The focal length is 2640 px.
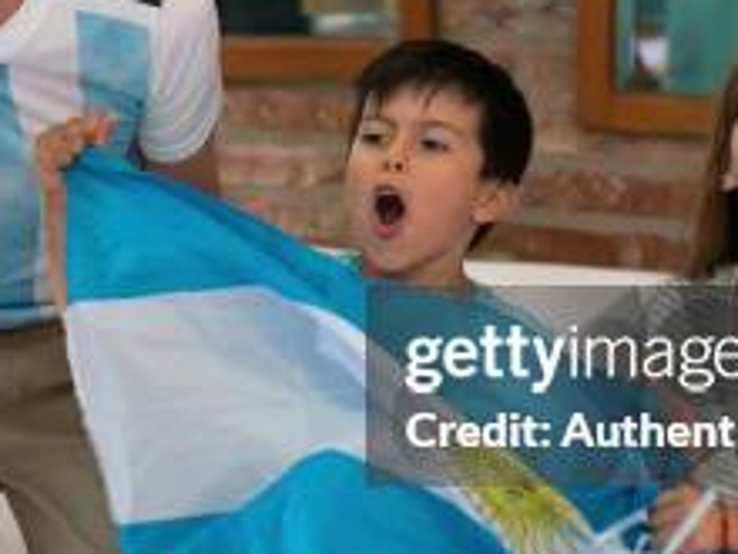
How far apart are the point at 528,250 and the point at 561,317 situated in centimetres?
176

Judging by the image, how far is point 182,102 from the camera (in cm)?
221

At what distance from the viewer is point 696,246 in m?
2.30

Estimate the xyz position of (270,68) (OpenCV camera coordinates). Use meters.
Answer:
(-0.16, -0.33, 4.17)

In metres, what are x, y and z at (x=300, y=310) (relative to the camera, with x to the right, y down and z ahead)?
(-0.06, 0.03, 2.14)

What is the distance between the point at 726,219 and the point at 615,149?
1.89 metres

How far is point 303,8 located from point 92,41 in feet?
6.66

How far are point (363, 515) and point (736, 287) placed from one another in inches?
15.7

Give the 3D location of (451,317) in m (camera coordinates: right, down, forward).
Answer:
(0.07, 0.03, 2.19)

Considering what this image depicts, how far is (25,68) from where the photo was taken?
2163 mm

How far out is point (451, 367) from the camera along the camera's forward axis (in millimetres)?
2168

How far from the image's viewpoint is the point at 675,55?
13.4 feet

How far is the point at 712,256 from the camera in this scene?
2.28m

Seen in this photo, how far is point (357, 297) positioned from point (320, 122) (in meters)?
2.10

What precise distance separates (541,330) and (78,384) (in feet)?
1.33

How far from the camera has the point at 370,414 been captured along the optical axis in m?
2.12

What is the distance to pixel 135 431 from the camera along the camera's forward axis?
6.92ft

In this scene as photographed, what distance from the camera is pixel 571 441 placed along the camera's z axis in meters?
2.16
